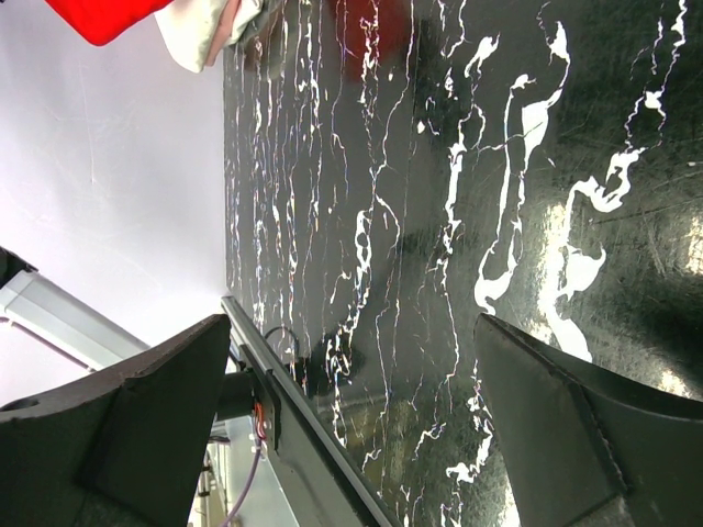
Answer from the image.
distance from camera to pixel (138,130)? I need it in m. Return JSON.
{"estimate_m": 0.732}
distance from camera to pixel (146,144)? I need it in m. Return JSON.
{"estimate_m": 0.742}
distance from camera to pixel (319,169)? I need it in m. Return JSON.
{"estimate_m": 0.377}
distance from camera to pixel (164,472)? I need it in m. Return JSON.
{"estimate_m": 0.098}
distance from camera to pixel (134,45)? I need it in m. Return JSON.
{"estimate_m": 0.701}
